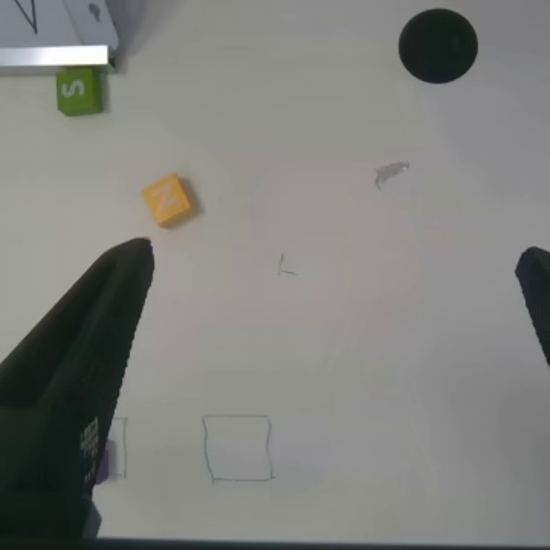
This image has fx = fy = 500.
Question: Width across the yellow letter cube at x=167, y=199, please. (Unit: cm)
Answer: 2.9 cm

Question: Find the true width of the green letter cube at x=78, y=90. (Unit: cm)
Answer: 3.3 cm

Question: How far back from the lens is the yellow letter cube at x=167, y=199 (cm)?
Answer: 36.4 cm

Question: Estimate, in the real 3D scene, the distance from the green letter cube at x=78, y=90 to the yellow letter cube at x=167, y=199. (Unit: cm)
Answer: 11.0 cm

